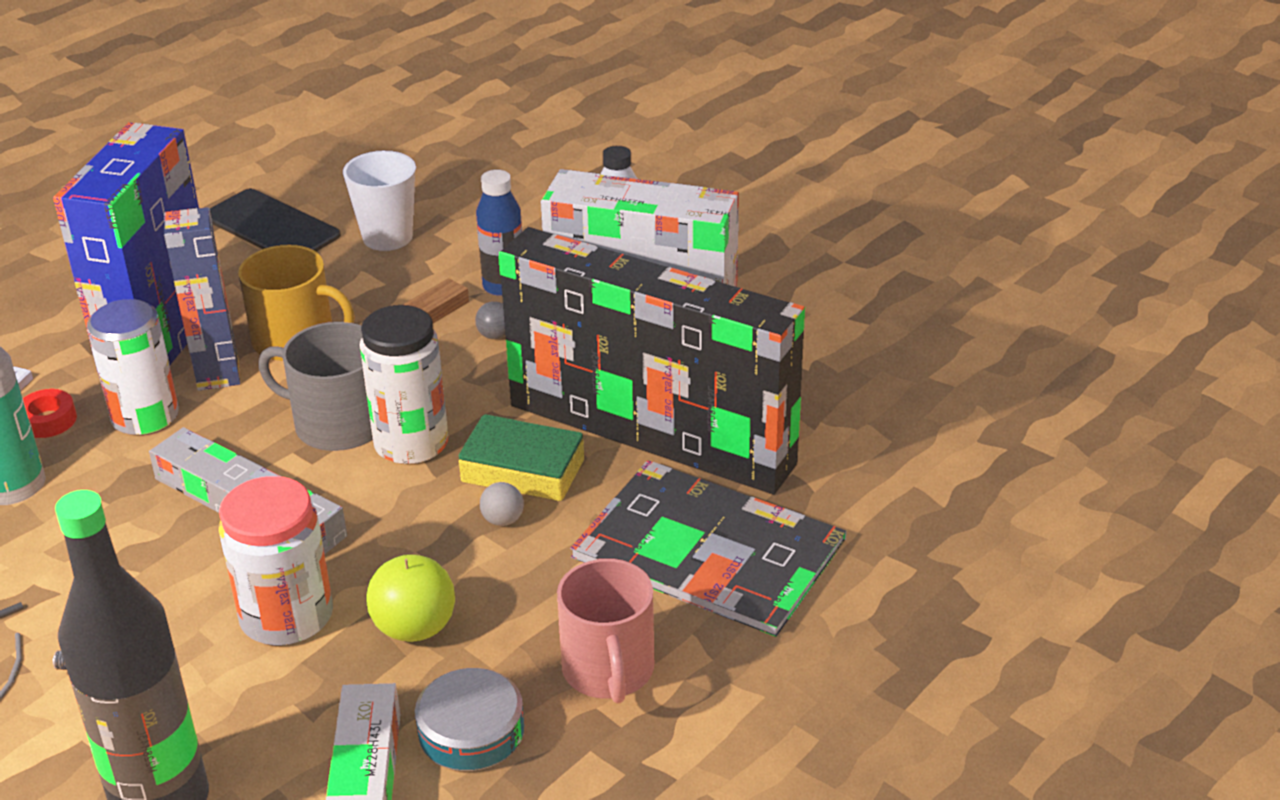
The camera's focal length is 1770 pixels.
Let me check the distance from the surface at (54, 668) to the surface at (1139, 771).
89 centimetres.
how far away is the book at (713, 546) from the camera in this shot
158 centimetres.
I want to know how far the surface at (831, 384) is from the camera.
178 centimetres.
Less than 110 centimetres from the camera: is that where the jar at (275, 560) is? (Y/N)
N.
